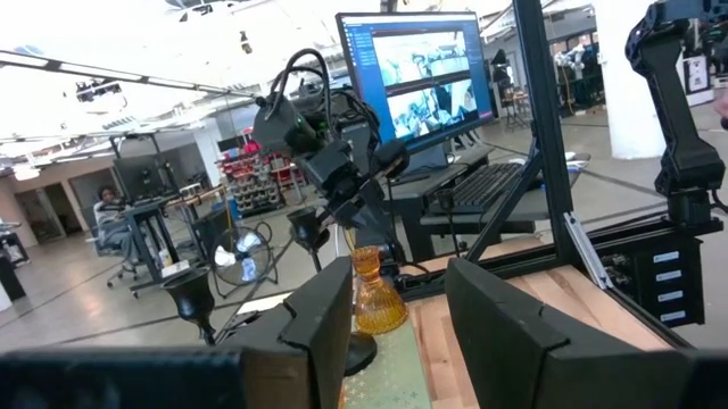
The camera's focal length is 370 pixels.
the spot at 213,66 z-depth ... 4373mm
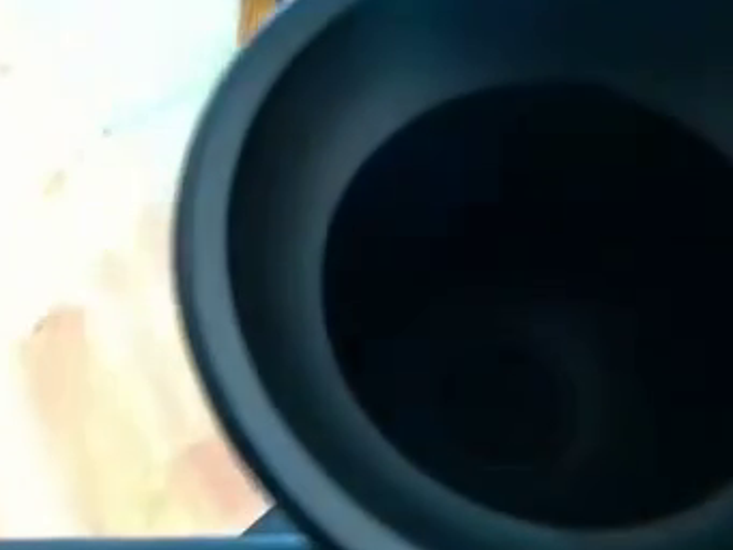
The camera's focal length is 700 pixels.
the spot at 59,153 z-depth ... 521mm
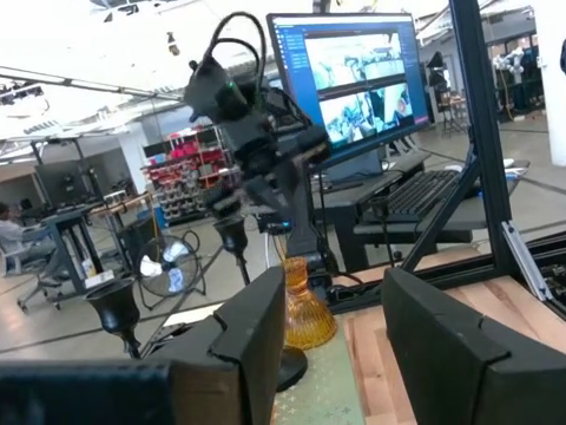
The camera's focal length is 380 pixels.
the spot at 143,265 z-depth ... 3498mm
